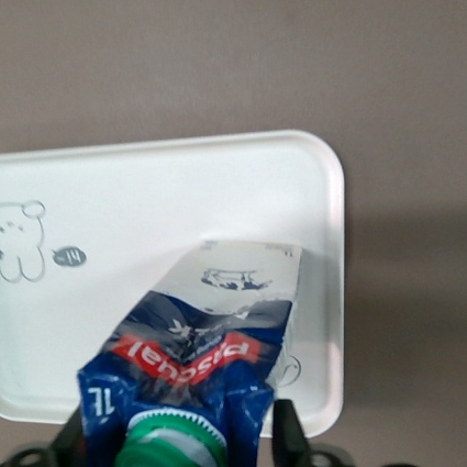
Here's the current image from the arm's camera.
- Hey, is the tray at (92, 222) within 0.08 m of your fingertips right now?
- no
